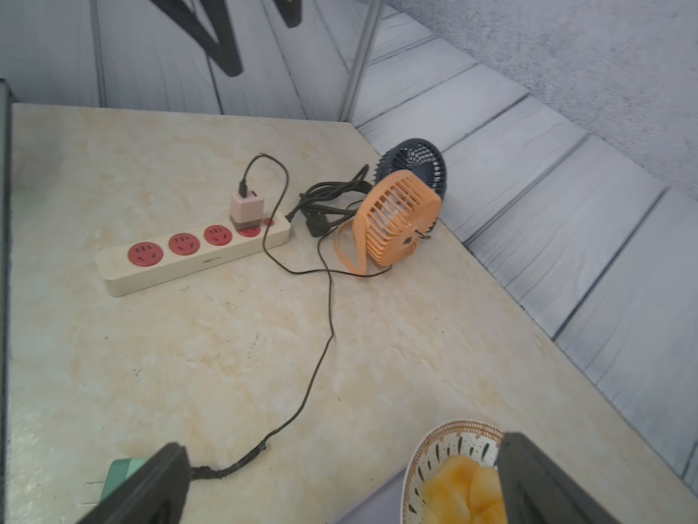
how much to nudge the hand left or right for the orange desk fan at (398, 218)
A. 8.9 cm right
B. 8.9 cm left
A. 8.9 cm right
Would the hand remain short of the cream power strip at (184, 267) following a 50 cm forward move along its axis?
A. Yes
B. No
B. No
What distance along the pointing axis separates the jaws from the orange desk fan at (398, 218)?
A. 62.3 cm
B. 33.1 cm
B. 33.1 cm
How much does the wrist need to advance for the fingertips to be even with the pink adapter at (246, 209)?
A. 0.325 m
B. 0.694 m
A. 0.325 m
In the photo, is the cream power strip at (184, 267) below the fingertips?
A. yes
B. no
B. no
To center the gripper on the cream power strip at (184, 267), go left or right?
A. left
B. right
A. left
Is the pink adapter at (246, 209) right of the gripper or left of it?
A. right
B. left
B. left
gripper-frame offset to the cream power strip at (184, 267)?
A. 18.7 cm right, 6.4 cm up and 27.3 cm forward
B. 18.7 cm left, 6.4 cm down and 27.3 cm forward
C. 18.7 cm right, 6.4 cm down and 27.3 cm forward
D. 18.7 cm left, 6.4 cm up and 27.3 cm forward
B. 18.7 cm left, 6.4 cm down and 27.3 cm forward
